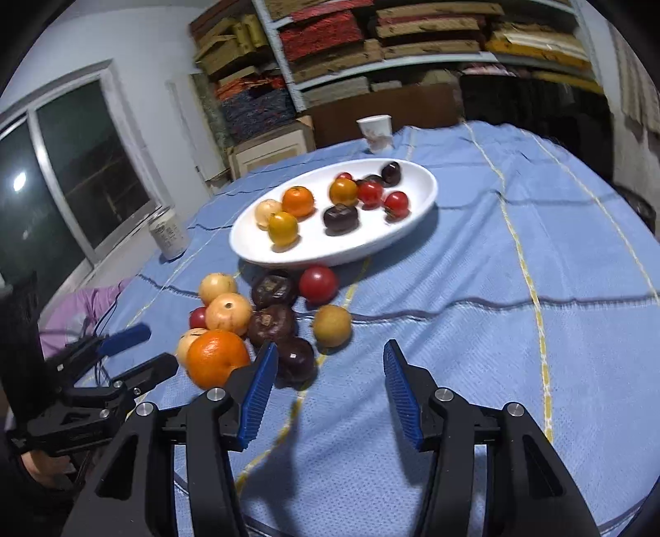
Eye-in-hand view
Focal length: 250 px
Determine whether the dark plum at column 295, row 362 is located at a distance greater than 3.1 in from the camera. Yes.
Which is the more faraway one, pixel column 380, row 447 or the small yellow-brown fruit at column 332, row 324? The small yellow-brown fruit at column 332, row 324.
What's the z-distance of pixel column 154, row 193 from the camera? 47.5 in.
What's the camera depth reading for pixel column 153, row 244? 47.4 in.
Depth reading at pixel column 278, row 151? 55.3 in.
I need to know: is pixel column 134, row 210 nearer the camera than pixel column 268, row 254 is? No.
Estimate the camera's range to pixel column 390, row 357. 4.3 in.
Calculate the distance from the small yellow-brown fruit at column 332, row 324 to the dark plum at column 295, row 362. 1.4 in.
